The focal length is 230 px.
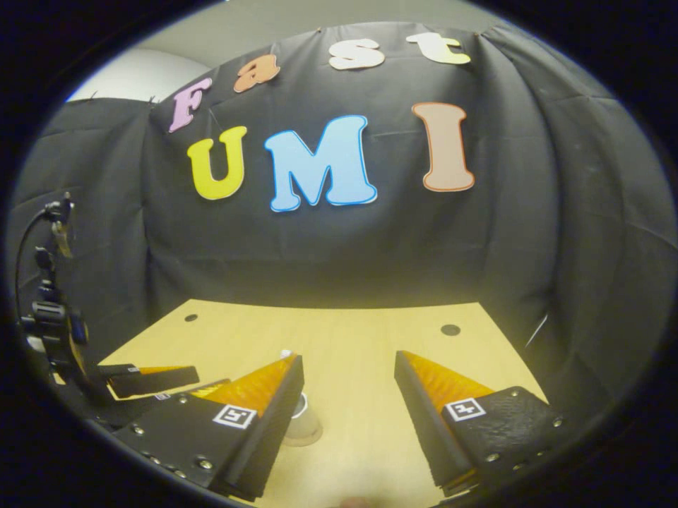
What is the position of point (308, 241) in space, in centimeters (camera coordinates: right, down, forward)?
(-9.4, -4.4, 71.2)

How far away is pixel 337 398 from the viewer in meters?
0.339

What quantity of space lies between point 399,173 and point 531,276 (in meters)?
0.527

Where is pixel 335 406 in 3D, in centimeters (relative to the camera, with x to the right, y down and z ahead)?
(-0.7, 30.8, 32.1)

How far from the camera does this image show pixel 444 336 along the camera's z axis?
1.611ft

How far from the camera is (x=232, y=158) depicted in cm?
71.5

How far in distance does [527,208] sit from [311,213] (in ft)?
2.112

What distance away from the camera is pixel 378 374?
40.0cm

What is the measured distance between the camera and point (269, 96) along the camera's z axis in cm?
60.8

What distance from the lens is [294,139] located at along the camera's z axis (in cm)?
63.0

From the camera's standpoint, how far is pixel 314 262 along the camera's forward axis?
724mm

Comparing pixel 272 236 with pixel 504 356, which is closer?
pixel 504 356

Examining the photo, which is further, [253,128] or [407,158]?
[253,128]

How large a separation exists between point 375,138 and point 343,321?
59.5cm

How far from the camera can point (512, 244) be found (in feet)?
1.643

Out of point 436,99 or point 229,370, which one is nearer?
point 229,370

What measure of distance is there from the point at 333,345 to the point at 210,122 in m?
1.044
